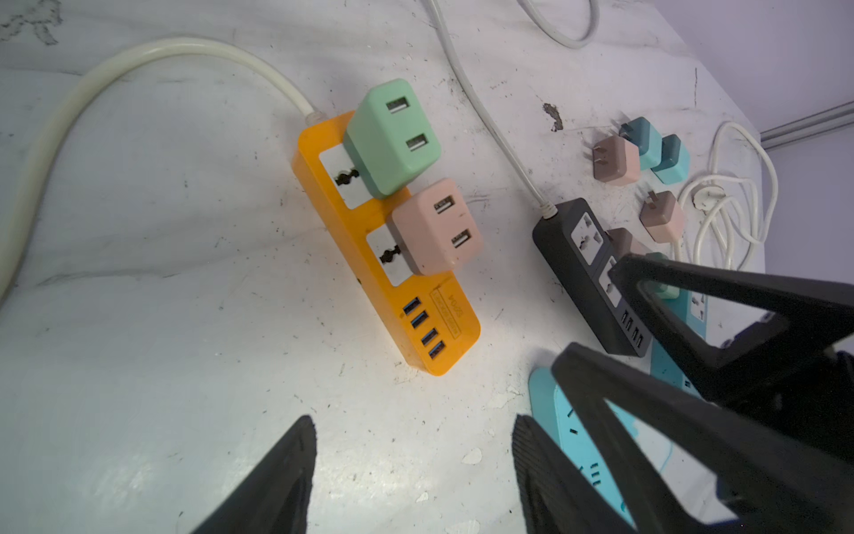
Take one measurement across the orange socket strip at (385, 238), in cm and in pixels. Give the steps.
Physical span ~ 15.7 cm
Edge pixels: (317, 124), (457, 360)
Span in pixels = sqrt((457 - 317)**2 + (360 - 124)**2) = 274 px
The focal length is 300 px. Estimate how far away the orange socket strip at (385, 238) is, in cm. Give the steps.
Depth = focal length * physical span / span in pixels = 300 * 15.7 / 274 = 17.2 cm
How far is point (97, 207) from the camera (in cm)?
14.7
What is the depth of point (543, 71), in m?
0.31
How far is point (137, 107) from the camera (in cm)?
15.7
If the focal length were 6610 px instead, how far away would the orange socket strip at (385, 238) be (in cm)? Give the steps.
Depth = focal length * physical span / span in pixels = 6610 * 15.7 / 274 = 378.7 cm
